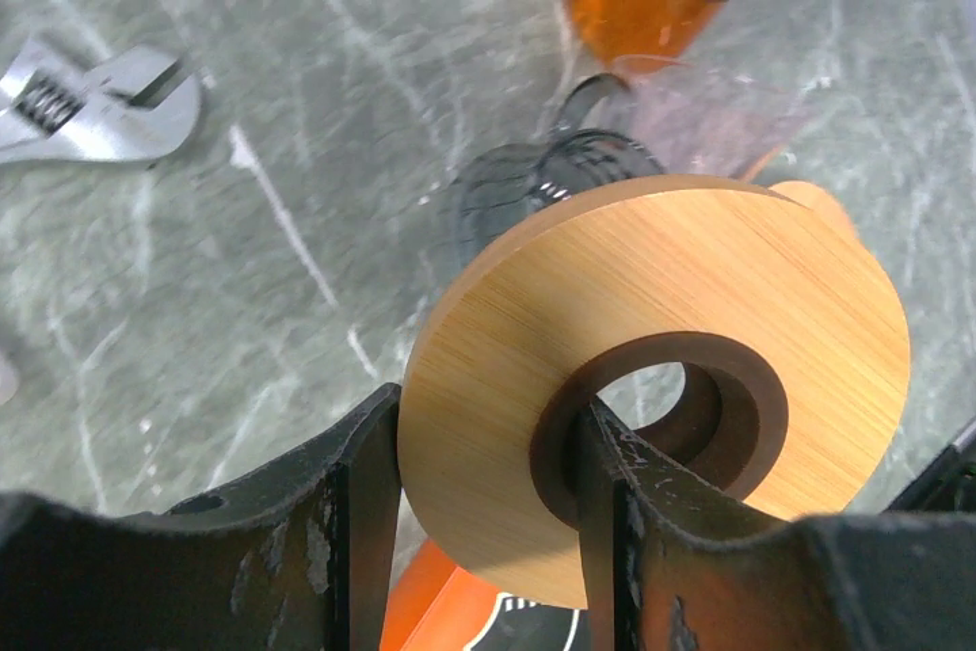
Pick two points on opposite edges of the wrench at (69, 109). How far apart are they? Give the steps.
Real size ≈ 4.3 cm
Edges: (65, 55), (74, 161)
Size in pixels = sqrt((74 - 65)^2 + (161 - 55)^2) = 106 px
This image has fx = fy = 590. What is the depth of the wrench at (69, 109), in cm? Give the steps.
Depth = focal length * real size / size in pixels = 590 * 4.3 / 106 = 23.9 cm
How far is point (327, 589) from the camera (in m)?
0.083
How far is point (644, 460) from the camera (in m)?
0.096
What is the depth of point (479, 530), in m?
0.140
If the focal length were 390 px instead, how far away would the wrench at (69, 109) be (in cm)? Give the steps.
Depth = focal length * real size / size in pixels = 390 * 4.3 / 106 = 15.8 cm
